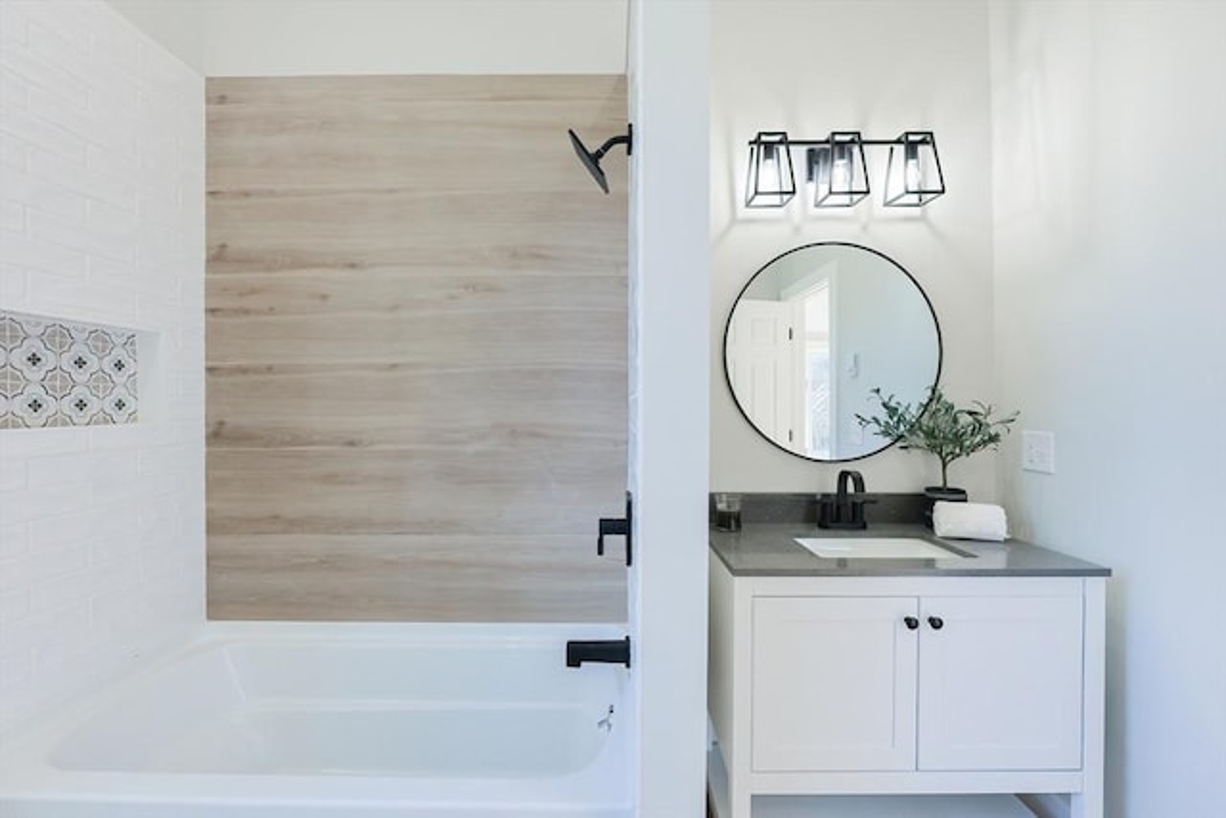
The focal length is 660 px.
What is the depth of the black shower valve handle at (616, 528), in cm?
148.9
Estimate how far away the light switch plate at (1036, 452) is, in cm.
199.3
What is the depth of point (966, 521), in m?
1.94
